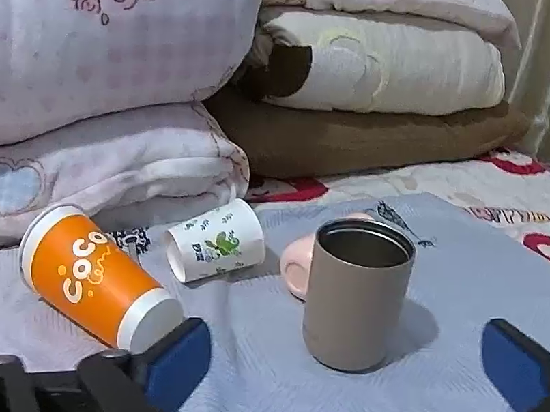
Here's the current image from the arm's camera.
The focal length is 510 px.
Input: compared to the light blue cloth seen at (506, 264), is the taupe metal cup seen at (357, 295) closer to or farther from the camera?
[A] closer
[B] farther
Output: A
Input: Would carrying the orange paper cup seen at (97, 284) to the light blue cloth seen at (506, 264) move it farther from the camera or closer to the camera?
[A] closer
[B] farther
Output: B
Input: Estimate the width of the taupe metal cup seen at (357, 295): is it above 52 mm?
[A] Yes
[B] No
Output: A
Input: The orange paper cup seen at (97, 284) stays put; if you carried the taupe metal cup seen at (357, 295) there, would you move it right or left across the image?
[A] right
[B] left
Output: B
Input: left or right: which way does the orange paper cup seen at (97, 284) go to reach the light blue cloth seen at (506, 264)?
[A] right
[B] left
Output: A
